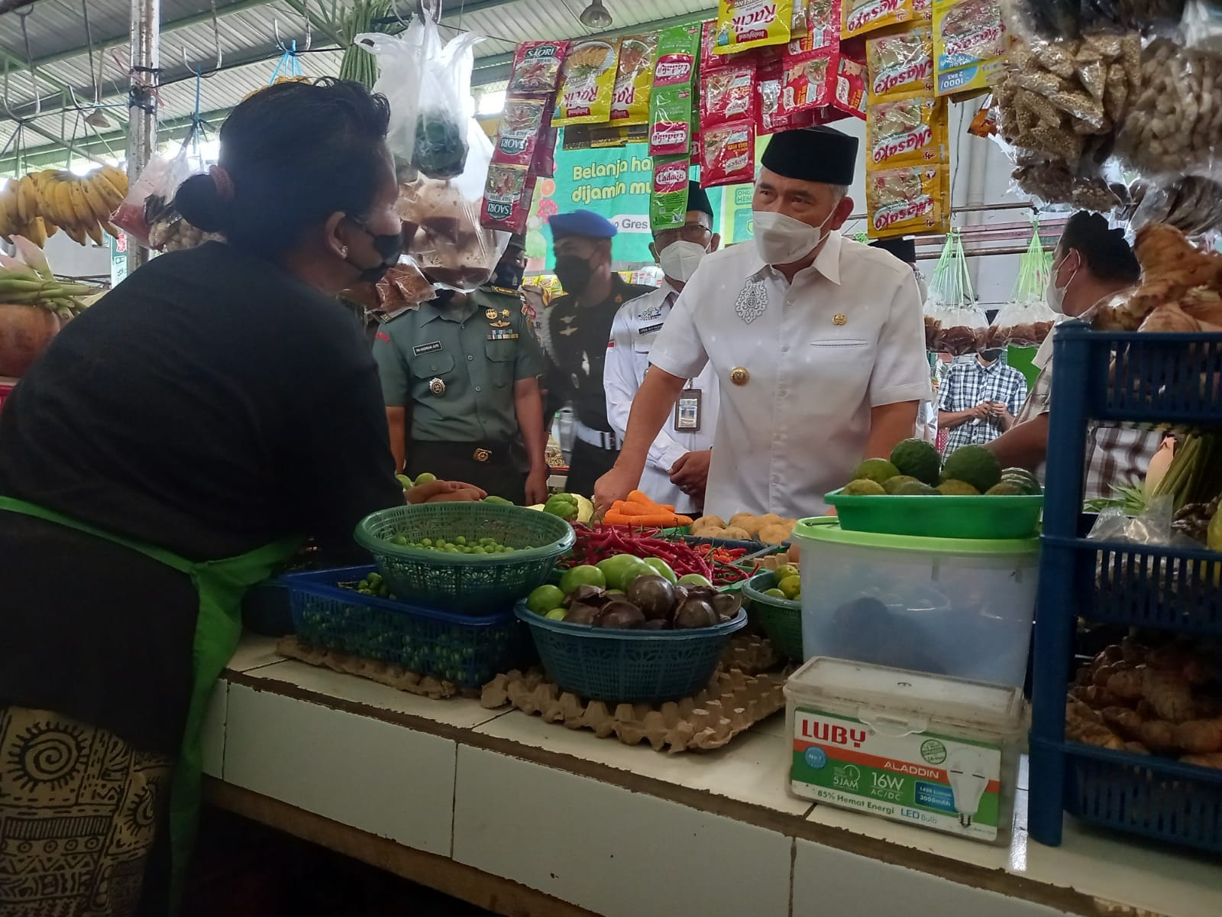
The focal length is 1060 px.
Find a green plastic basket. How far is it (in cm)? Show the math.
Position in the image: (466, 568)
Opposite edges: (358, 542), (571, 547)
Apparent span = √((571 - 358)² + (547 - 542)²) = 213 px
Physical span ≈ 24.7 cm
Depth = focal length · physical span / apparent span = 1060 · 24.7 / 213 = 122.9 cm
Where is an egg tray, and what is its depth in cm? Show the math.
Position in the image: (649, 720)
Opposite edges: (480, 701), (781, 708)
Apparent span = √((781 - 480)² + (708 - 701)²) = 301 px
Physical span ≈ 31.6 cm
Depth = focal length · physical span / apparent span = 1060 · 31.6 / 301 = 111.3 cm
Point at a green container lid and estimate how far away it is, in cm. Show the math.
Position in the image: (913, 543)
Opposite edges: (793, 531), (1038, 550)
Apparent span = √((1038 - 793)² + (550 - 531)²) = 246 px
Physical span ≈ 23.2 cm
Depth = focal length · physical span / apparent span = 1060 · 23.2 / 246 = 100.0 cm
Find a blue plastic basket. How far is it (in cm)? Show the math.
Position in the image: (402, 629)
Opposite edges: (290, 599), (527, 660)
Apparent span = √((527 - 290)² + (660 - 599)²) = 245 px
Physical span ≈ 29.0 cm
Depth = focal length · physical span / apparent span = 1060 · 29.0 / 245 = 125.5 cm
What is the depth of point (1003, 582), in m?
0.990
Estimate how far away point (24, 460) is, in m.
1.222
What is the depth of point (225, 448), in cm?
126.1
